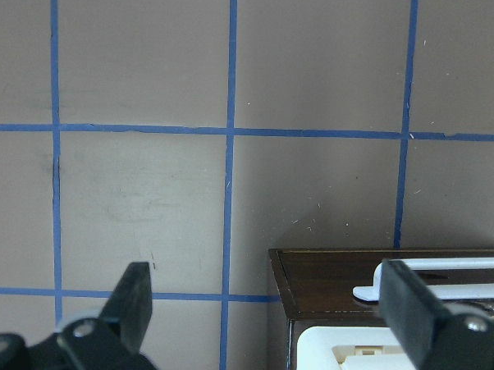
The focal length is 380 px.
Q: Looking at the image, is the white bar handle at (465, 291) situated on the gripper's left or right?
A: right
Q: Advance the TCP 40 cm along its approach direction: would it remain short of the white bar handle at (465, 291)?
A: no
